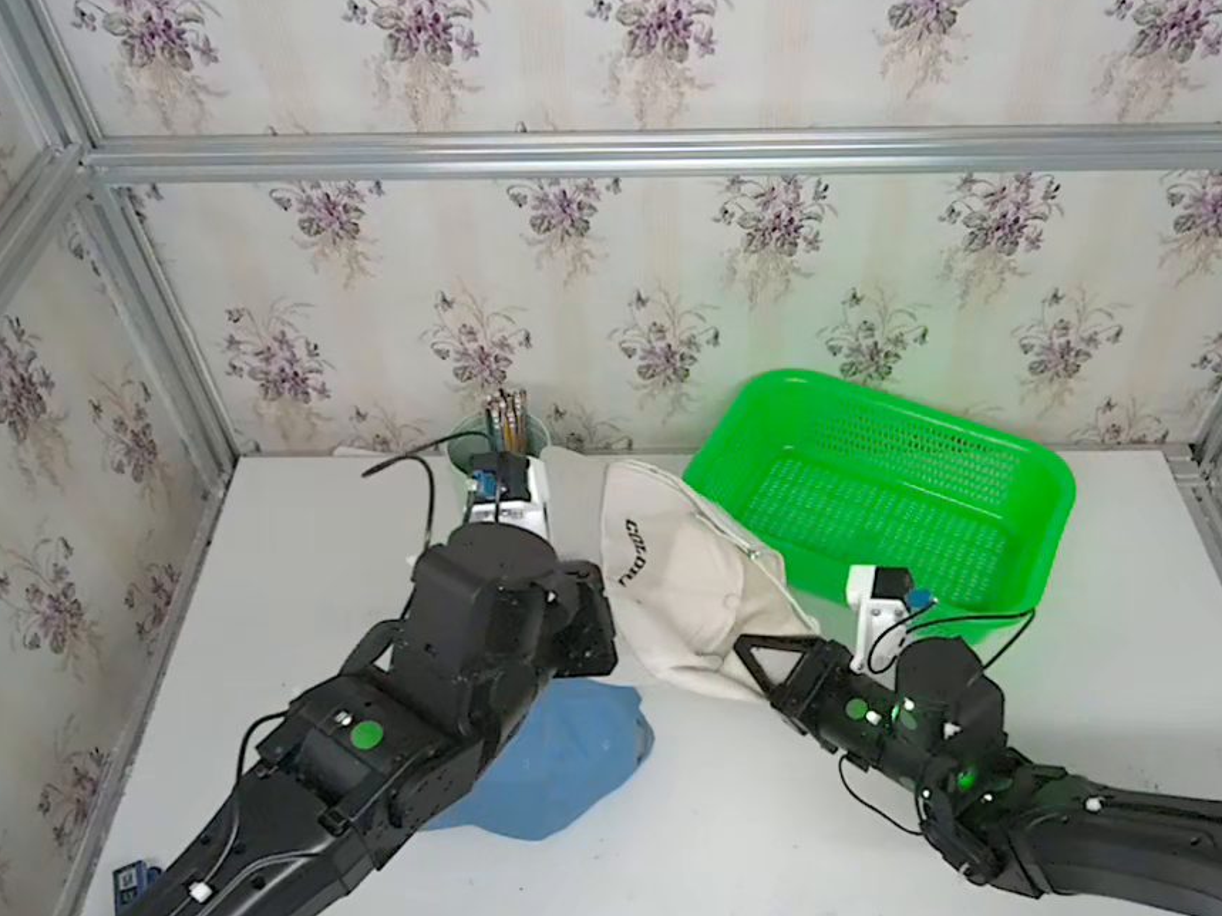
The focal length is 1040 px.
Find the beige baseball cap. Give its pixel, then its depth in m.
(686, 585), 0.860 m
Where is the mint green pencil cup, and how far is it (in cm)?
(487, 471), 60.4 cm
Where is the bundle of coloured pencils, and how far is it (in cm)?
(507, 413), 102.2 cm
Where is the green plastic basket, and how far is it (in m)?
(973, 524), 1.159 m
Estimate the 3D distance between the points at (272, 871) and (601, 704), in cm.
46.0
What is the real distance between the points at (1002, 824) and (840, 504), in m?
0.570
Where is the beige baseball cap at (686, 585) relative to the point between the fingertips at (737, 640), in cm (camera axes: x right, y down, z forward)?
-4.1, -4.4, 2.2
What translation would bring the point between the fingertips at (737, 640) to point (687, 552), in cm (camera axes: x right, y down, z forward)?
-4.0, -7.1, 2.6
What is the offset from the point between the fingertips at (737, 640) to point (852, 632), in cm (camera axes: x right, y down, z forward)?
8.4, -1.1, -5.6
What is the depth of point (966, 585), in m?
1.107
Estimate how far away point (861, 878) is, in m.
0.898
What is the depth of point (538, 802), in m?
0.886
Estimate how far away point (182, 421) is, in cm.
117.6
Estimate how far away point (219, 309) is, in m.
1.115
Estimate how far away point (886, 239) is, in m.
1.074
